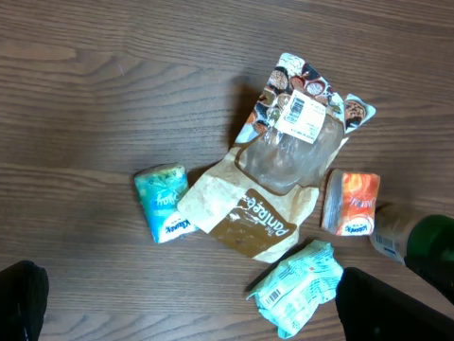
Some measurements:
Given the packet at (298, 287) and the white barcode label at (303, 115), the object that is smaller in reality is the white barcode label.
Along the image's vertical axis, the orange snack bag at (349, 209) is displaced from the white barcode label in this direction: down.
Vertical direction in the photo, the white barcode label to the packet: down.
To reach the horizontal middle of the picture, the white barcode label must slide left.
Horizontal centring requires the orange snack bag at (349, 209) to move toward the left.
